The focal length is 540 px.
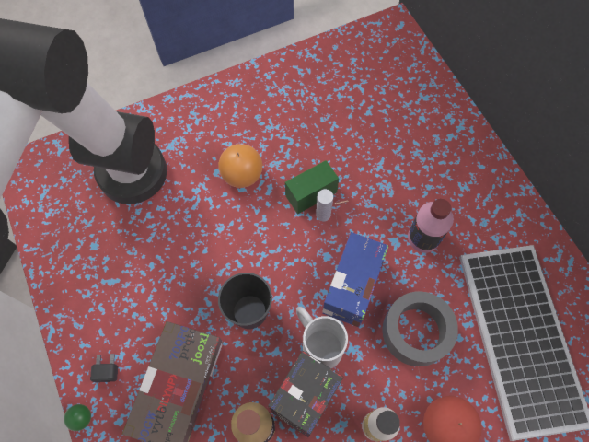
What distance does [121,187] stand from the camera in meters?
0.971

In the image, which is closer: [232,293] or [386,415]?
[386,415]

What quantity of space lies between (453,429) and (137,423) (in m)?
0.460

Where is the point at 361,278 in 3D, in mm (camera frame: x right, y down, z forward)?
(106, 91, 861)

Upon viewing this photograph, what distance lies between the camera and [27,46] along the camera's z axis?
0.593m

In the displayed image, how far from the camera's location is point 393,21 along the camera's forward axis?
1.159 metres

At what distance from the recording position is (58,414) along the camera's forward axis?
155.4 centimetres

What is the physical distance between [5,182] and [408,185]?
2.166ft

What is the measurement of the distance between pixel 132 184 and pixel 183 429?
0.429 meters

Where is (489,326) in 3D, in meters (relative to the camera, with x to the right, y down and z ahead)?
(0.318, 0.172, 0.887)

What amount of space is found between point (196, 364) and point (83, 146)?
0.389 m

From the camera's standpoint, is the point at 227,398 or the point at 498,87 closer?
the point at 227,398

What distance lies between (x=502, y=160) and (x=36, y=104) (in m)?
0.798

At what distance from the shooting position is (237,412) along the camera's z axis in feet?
2.400

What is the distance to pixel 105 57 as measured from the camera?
7.332ft

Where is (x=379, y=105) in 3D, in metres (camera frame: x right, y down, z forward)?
(0.169, -0.229, 1.077)

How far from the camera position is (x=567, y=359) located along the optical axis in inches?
34.19

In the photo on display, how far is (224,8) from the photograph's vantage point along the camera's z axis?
2.084m

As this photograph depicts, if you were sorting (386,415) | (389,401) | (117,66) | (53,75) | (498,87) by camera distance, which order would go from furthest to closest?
(117,66) > (498,87) > (389,401) > (386,415) > (53,75)

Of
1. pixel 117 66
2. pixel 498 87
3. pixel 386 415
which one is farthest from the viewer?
pixel 117 66

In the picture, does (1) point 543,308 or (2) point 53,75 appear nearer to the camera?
(2) point 53,75

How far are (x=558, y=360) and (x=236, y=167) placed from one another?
61.5cm

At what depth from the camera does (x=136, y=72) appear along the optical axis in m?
2.204
